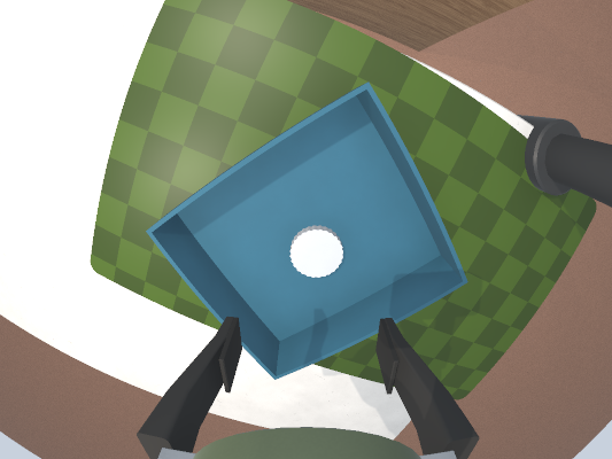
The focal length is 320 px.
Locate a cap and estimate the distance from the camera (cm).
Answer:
(316, 251), 32.6 cm

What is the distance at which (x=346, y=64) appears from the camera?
276mm

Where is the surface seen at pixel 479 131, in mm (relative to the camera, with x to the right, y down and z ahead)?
(182, -103, 295)

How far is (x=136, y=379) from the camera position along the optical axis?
42.1cm

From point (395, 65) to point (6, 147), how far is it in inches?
19.40

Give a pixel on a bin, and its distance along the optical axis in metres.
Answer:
[295,196], 0.318 metres

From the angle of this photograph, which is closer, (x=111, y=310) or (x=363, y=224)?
(x=363, y=224)

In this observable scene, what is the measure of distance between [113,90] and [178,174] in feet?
0.401

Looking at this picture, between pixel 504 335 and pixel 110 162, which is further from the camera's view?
pixel 504 335

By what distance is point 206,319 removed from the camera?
37.5cm

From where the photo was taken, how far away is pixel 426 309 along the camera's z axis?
369 millimetres

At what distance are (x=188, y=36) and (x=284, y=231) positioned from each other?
22.2 centimetres

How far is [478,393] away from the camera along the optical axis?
1.721 meters

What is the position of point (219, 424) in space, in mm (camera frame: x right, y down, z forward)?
(-561, 1268, 1796)

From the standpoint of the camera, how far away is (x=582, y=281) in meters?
1.441

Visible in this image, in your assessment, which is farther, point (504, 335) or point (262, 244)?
point (504, 335)

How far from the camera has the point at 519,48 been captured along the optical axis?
103.2 cm

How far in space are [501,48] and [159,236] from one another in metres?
1.445

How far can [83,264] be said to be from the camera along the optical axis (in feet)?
1.152
